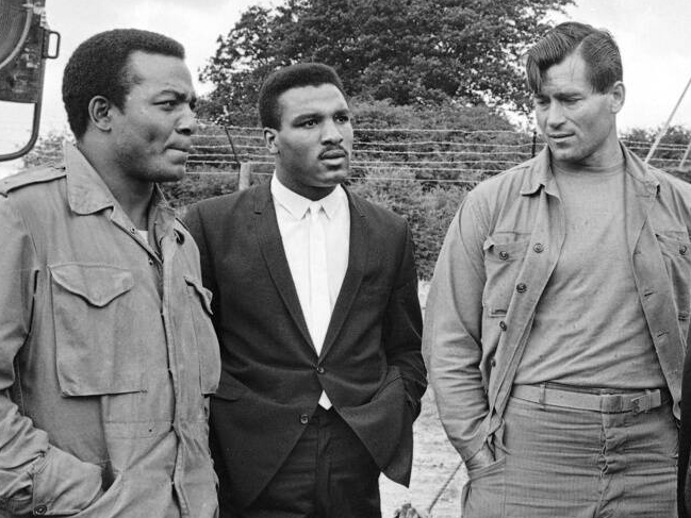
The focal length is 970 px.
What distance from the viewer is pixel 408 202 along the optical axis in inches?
568

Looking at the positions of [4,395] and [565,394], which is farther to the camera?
[565,394]

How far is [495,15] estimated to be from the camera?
29581 mm

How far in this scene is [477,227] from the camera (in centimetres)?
314

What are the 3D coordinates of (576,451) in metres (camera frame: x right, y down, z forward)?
(0.68, 0.57, 2.83)

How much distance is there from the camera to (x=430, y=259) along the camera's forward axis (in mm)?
14022

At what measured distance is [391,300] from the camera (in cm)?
345

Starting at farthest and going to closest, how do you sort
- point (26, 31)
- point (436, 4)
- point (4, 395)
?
1. point (436, 4)
2. point (26, 31)
3. point (4, 395)

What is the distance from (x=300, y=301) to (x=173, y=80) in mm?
999

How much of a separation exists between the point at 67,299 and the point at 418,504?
15.8 feet

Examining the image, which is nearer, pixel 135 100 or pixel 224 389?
pixel 135 100

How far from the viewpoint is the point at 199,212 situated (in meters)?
3.39

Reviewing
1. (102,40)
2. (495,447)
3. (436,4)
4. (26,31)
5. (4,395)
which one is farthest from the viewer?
(436,4)

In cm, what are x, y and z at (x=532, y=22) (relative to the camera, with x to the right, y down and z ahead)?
(589, -744, 3012)

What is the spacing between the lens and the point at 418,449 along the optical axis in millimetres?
8227

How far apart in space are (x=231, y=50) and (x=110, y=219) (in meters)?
30.3

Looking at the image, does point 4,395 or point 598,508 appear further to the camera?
point 598,508

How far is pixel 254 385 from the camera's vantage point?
10.3 feet

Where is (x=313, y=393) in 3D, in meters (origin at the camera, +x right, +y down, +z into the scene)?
(-0.10, 0.43, 3.12)

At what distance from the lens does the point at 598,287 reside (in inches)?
116

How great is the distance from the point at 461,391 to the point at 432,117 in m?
19.3

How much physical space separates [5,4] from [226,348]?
250cm

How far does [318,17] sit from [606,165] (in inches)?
1118
